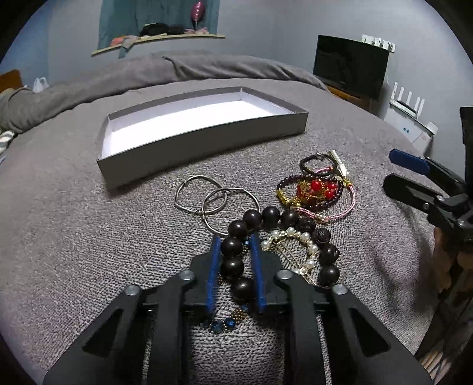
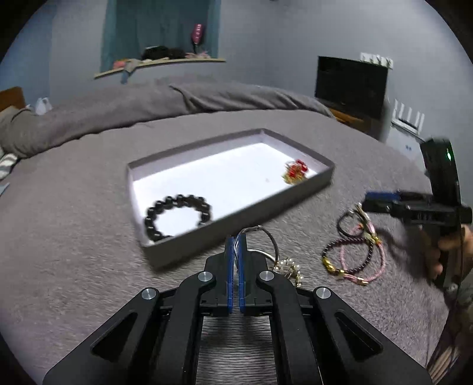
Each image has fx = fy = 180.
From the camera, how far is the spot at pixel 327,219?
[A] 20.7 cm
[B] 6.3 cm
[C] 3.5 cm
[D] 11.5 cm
[A] 20.7 cm
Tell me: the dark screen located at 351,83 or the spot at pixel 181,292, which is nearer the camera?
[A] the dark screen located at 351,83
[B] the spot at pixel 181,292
[B] the spot at pixel 181,292
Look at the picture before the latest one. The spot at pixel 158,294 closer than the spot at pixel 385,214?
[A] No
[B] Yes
[B] Yes
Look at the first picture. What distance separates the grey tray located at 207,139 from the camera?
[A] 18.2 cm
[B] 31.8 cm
[A] 18.2 cm
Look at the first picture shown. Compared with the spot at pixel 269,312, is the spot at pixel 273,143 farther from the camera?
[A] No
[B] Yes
[B] Yes
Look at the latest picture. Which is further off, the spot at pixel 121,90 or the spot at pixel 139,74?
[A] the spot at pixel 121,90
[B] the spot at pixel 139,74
[B] the spot at pixel 139,74
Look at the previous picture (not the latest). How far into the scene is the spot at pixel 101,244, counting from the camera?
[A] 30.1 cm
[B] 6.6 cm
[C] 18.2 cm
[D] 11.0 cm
[D] 11.0 cm
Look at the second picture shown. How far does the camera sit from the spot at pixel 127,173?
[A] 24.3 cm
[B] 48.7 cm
[A] 24.3 cm
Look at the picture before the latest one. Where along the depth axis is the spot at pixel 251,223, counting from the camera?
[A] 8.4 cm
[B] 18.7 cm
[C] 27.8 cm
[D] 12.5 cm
[D] 12.5 cm
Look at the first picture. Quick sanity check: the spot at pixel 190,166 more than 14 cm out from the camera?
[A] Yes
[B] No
[A] Yes
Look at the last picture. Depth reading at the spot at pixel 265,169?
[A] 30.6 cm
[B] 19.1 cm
[A] 30.6 cm
